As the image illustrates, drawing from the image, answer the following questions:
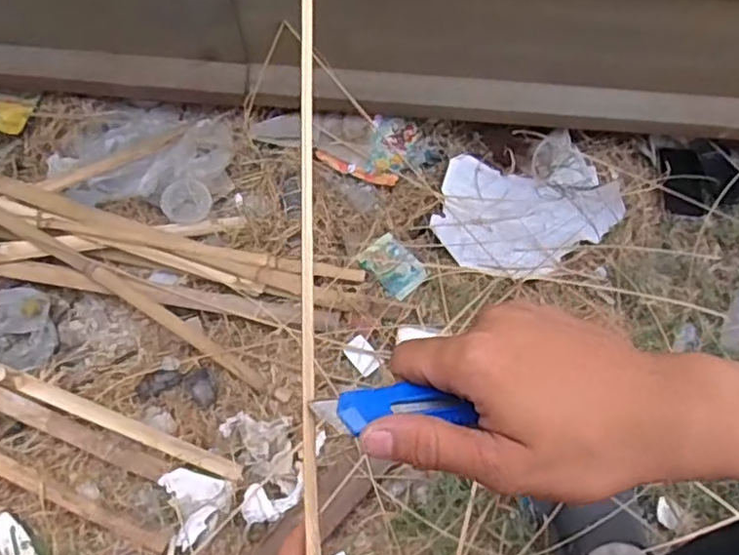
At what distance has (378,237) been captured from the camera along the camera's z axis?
3.156 ft

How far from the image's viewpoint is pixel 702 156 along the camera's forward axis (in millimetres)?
1012

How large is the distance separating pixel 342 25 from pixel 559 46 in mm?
333

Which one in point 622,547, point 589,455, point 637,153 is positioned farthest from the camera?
point 637,153

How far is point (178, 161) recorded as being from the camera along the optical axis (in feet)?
3.180

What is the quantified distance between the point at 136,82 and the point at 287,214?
330 mm

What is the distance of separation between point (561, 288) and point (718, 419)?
0.655 m

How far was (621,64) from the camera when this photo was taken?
3.227 ft

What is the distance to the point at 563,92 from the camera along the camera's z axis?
3.365 ft

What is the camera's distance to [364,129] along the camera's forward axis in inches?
40.42

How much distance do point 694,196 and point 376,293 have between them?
0.514 metres

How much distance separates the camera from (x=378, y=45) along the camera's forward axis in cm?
98.2

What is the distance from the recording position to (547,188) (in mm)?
1011

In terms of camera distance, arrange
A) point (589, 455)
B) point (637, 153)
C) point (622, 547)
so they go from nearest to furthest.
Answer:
point (589, 455), point (622, 547), point (637, 153)

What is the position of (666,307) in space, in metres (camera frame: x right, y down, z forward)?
(0.405, 0.041, 0.872)

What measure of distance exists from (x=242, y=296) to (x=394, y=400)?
2.043 ft

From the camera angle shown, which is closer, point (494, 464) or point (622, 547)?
point (494, 464)

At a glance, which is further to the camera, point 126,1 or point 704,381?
point 126,1

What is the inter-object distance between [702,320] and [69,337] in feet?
2.787

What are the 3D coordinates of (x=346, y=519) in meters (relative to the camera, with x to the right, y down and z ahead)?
(-0.026, 0.291, 0.792)

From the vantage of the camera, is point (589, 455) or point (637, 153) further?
point (637, 153)

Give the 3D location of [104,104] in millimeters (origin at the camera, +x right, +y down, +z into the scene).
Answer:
(-426, -280, 1066)

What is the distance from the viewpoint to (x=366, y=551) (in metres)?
0.768
